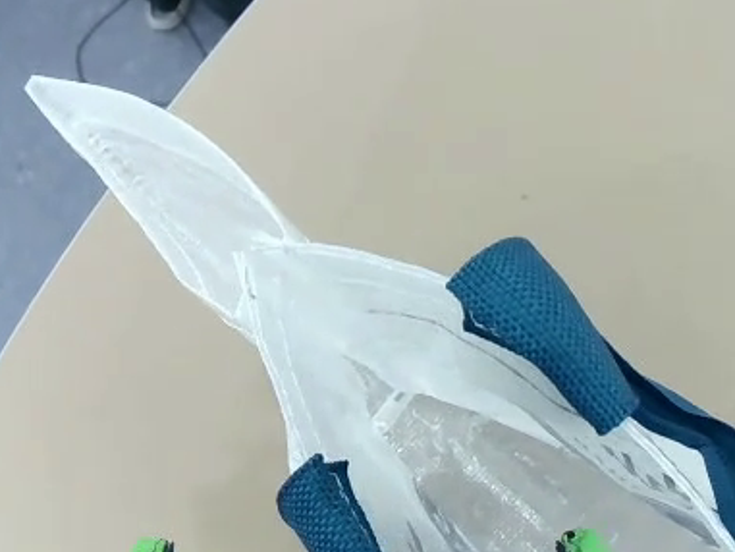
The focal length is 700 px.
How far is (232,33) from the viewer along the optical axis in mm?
393

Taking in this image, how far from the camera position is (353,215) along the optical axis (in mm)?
372

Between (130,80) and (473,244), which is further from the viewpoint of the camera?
(130,80)

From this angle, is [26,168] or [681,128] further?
[26,168]

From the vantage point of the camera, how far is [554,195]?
36.6 centimetres

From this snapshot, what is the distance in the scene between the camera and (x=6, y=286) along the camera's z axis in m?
1.344

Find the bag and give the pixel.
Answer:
(502,504)

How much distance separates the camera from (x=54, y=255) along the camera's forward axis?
133.9cm

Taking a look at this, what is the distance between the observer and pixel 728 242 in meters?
0.355

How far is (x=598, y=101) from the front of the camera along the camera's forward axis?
37.1cm

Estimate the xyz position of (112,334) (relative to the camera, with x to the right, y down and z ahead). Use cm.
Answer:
(-14.4, 3.2, 38.0)

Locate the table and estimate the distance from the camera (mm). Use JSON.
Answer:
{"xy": [633, 95], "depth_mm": 370}

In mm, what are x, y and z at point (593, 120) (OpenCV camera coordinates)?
(124, -88, 370)

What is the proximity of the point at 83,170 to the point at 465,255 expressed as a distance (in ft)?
3.918

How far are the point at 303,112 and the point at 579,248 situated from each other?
6.57 inches

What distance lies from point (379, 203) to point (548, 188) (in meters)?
0.091

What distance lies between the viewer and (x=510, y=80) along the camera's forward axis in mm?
377

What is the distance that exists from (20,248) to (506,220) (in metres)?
1.270
